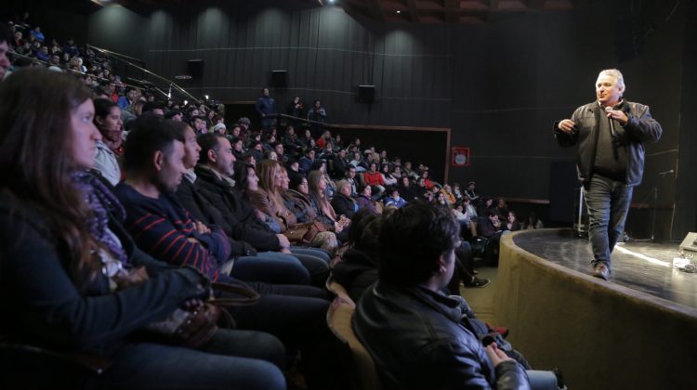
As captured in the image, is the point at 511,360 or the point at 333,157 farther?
the point at 333,157

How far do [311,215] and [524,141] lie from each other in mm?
8064

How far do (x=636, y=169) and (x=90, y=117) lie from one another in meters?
2.63

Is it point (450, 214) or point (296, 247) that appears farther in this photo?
point (296, 247)

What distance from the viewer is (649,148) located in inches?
277

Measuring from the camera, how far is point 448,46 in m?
11.9

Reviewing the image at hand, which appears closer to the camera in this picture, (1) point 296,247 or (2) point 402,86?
(1) point 296,247

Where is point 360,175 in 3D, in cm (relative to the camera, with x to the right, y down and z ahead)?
(22, -36, 918)

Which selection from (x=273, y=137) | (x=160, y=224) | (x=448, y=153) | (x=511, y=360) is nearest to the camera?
(x=511, y=360)

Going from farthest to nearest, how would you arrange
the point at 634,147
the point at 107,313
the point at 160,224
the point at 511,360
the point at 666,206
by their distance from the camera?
the point at 666,206
the point at 634,147
the point at 160,224
the point at 511,360
the point at 107,313

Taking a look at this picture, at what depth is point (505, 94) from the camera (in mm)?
11078

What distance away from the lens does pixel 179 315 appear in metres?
1.10

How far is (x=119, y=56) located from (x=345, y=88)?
21.0ft

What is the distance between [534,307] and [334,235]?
145 centimetres

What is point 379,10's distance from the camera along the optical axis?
1169cm

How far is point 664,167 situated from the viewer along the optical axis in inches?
248

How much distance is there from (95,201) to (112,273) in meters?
0.17

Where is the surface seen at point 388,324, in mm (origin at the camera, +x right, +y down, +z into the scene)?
(90, 288, 1075)

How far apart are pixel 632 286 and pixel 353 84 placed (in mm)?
10675

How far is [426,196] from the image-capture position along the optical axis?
884 cm

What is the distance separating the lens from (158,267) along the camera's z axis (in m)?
1.32

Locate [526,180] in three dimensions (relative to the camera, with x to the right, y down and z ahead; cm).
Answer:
(393, -32, 1070)

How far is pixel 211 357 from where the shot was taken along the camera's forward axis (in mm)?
1083
